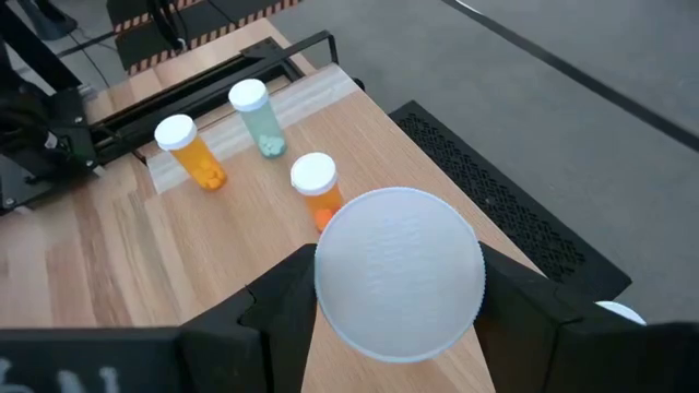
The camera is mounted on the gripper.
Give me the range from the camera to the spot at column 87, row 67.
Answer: Approximately 219 cm
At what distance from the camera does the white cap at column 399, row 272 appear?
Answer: Approximately 9 cm
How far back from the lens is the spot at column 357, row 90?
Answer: Approximately 32 cm
